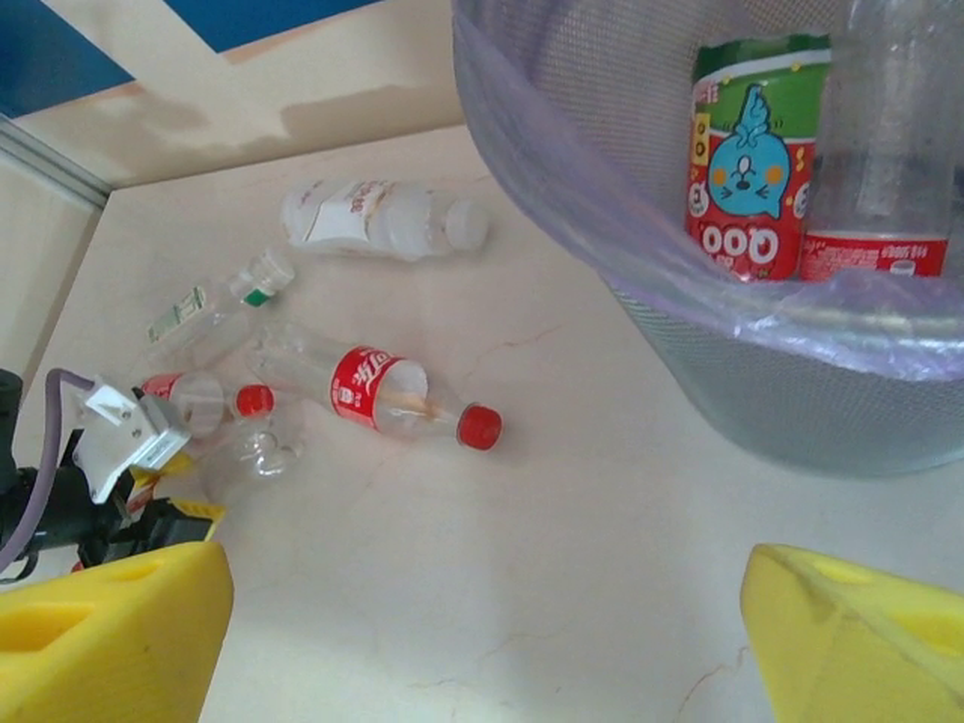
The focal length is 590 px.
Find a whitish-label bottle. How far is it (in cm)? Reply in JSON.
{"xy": [377, 219], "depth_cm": 49.3}
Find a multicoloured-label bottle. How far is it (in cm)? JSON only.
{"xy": [752, 151], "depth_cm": 28.5}
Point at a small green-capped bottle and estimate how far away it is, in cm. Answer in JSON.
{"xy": [226, 294], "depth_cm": 56.6}
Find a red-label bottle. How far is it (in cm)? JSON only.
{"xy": [384, 395], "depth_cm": 42.9}
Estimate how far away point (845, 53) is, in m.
0.282
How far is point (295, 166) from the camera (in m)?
0.669
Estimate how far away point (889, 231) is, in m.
0.273
